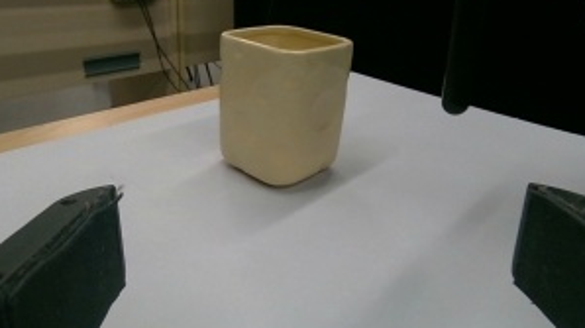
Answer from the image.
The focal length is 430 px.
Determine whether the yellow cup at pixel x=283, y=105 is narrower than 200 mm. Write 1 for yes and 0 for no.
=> 1
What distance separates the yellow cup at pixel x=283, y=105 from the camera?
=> 303 mm
